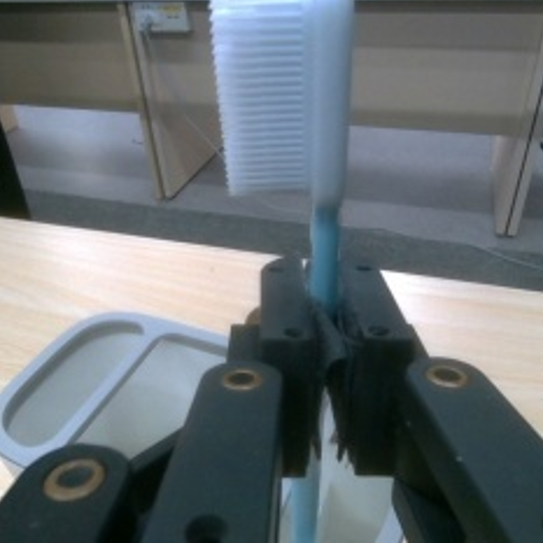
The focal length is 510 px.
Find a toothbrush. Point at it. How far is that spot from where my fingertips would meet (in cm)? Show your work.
Where the fingertips would meet: pixel (309, 292), depth ≈ 11.2 cm
Toothbrush: pixel (283, 24), depth ≈ 7.7 cm
Forward = object depth - fingertip depth = 7.7 - 11.2 = -3.5 cm
Right of the fingertips ≈ -0.7 cm
Down from the fingertips ≈ -4.3 cm
Total distance = sqrt(forward^2 + right^2 + down^2) = sqrt((-3.5)^2 + (-0.7)^2 + (-4.3)^2) = 5.6 cm
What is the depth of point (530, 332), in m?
0.354
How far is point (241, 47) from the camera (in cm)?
7.9
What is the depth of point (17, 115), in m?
2.739
